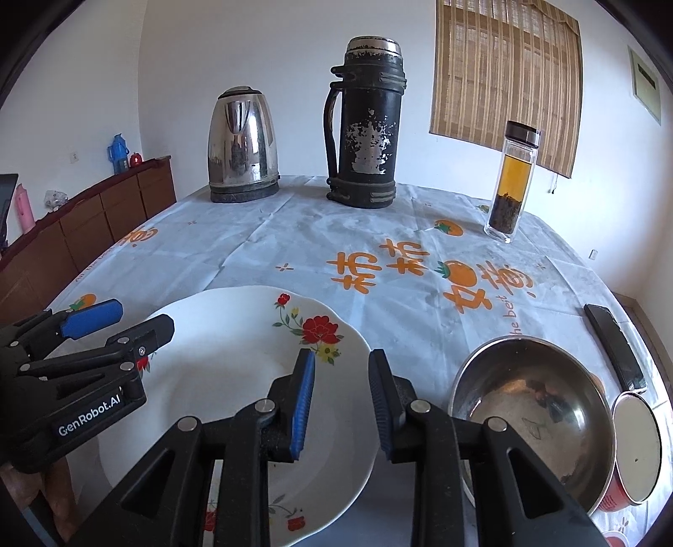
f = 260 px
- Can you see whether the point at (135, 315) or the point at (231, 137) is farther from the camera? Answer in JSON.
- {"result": "point at (231, 137)"}
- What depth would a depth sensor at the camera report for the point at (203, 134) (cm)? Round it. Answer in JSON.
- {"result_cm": 160}
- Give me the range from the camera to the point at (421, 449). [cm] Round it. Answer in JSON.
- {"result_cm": 6}
